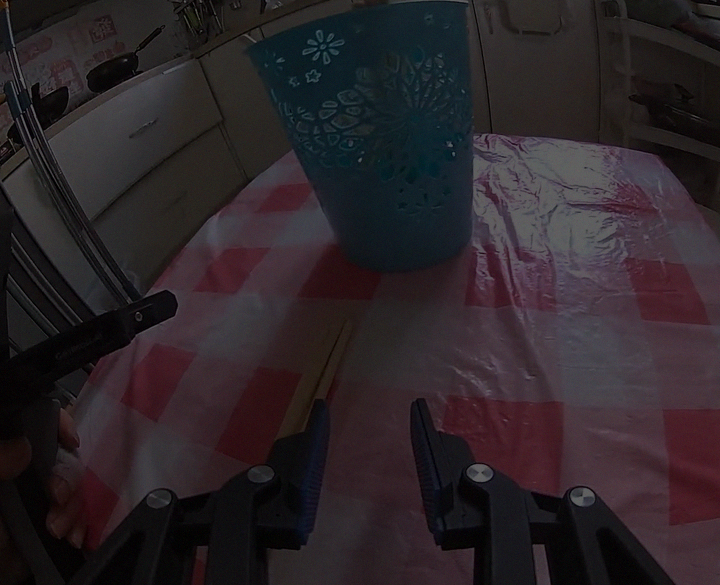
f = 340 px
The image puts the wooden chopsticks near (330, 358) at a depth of 18cm.
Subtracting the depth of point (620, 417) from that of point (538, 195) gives 14cm.
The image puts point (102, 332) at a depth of 13cm.
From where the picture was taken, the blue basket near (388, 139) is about 15cm away.
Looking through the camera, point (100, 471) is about 15cm away.
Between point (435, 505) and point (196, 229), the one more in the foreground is point (435, 505).
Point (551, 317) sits 16cm from the camera.
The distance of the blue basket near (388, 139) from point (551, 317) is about 12cm.
